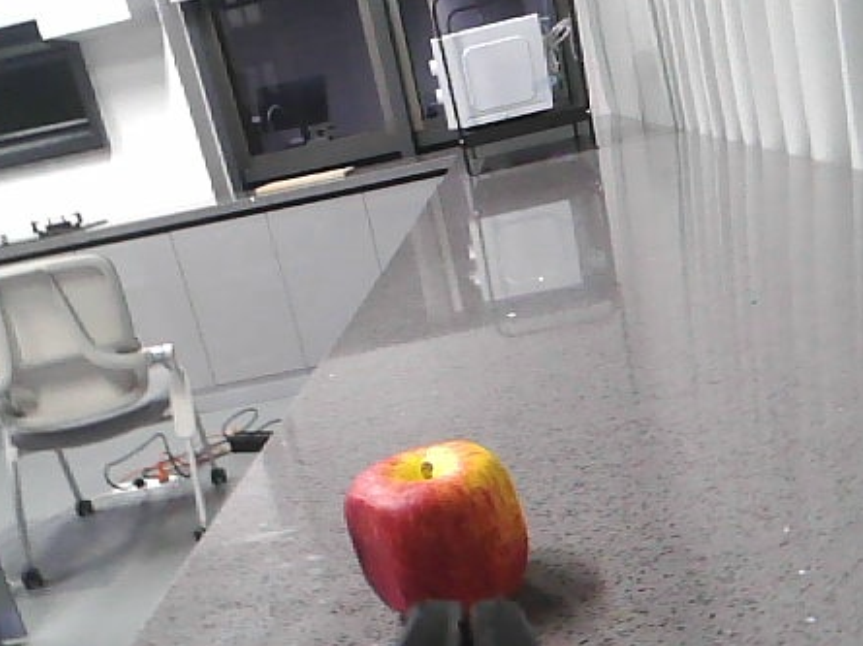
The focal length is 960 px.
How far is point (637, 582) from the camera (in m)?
0.376
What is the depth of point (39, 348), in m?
2.645
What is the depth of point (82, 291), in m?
2.591
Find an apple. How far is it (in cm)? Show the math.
Position in the image: (435, 526)
Opposite edges: (355, 551), (519, 505)
Apparent span = sqrt((519 - 355)^2 + (551 - 505)^2) = 170 px
Physical span ≈ 6.8 cm
Depth = focal length * physical span / apparent span = 960 * 6.8 / 170 = 38.4 cm
